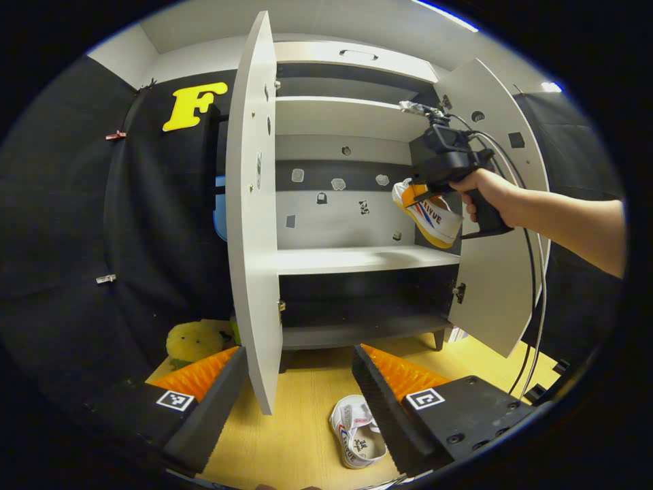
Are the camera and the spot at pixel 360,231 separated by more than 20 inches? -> Yes
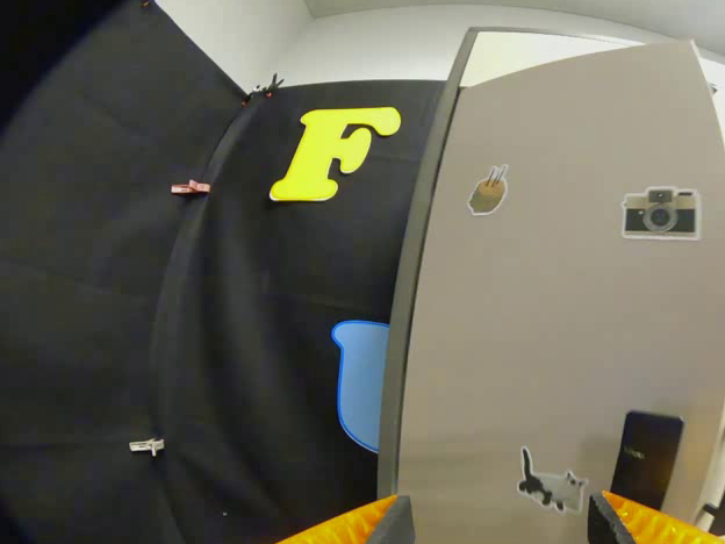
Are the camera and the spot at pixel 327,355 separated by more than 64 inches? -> No
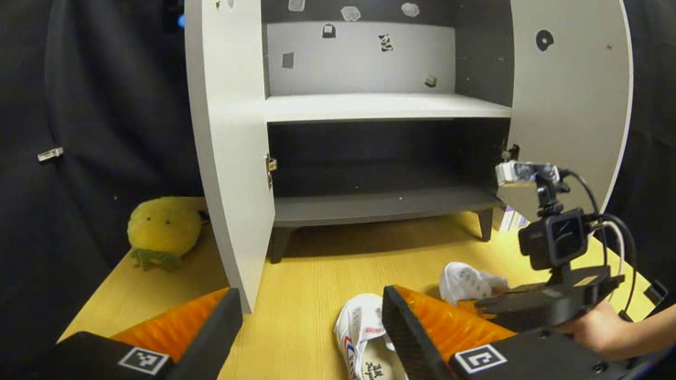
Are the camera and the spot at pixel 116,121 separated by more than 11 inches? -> Yes
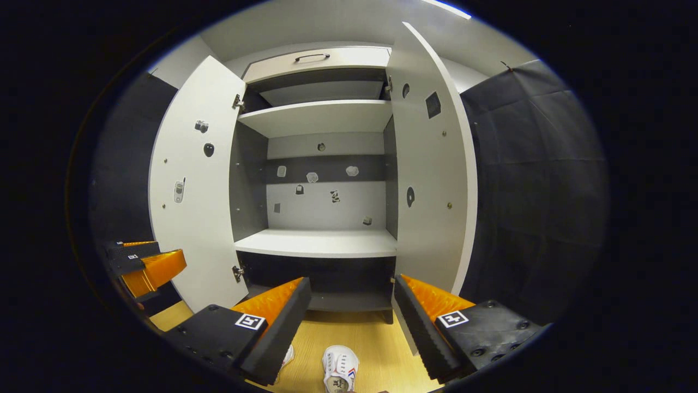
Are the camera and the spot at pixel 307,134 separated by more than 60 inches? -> No
